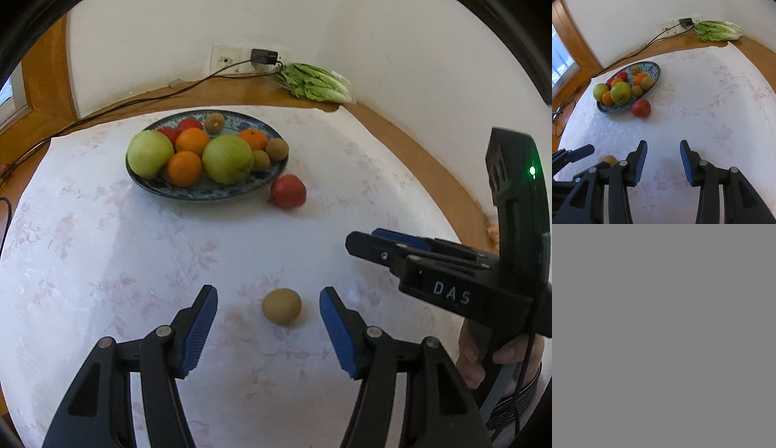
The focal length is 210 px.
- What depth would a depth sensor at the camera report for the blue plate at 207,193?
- around 17.7 centimetres
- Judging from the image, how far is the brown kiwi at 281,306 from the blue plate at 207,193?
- around 11.4 centimetres
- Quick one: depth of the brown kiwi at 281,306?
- around 12.6 centimetres
